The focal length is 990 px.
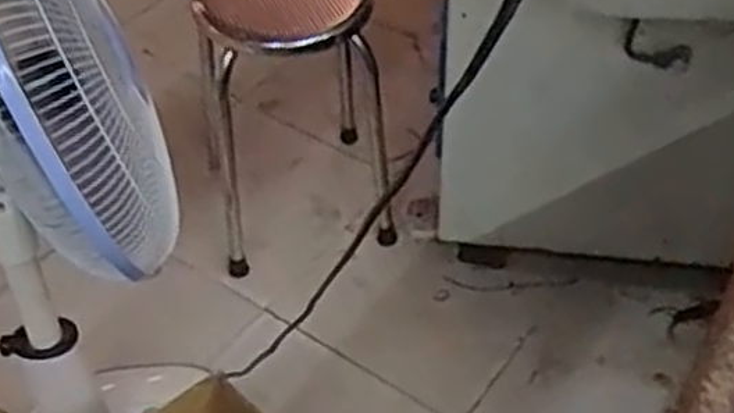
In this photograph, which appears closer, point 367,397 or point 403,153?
point 367,397

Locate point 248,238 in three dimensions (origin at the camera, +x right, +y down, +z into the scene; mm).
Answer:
(-224, 61, 1884)

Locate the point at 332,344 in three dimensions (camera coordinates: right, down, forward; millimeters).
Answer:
(-59, 239, 1727)

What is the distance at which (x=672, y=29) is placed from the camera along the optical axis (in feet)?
4.246

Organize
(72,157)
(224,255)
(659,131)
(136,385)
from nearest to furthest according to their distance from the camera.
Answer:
(72,157) → (659,131) → (136,385) → (224,255)

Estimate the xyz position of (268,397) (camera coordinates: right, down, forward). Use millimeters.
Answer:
(-157, 307, 1603)

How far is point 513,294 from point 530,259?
74mm

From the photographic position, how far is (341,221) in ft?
6.210

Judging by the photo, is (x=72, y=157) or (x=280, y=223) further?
(x=280, y=223)

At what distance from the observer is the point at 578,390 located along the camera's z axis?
165.9 cm

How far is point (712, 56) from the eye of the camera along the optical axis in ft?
4.473

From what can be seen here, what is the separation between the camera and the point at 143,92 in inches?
38.85

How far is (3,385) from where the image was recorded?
1.625 metres

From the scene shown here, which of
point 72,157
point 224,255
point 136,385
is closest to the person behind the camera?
point 72,157

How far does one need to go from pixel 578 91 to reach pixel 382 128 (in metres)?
0.642

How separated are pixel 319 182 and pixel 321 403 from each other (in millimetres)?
527

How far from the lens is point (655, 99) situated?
56.37 inches

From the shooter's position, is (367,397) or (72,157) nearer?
(72,157)

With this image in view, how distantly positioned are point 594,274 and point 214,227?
715 mm

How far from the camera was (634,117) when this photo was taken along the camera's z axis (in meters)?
1.463

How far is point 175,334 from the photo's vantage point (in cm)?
171.9

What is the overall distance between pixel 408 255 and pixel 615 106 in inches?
20.82

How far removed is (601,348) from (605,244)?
0.180 m
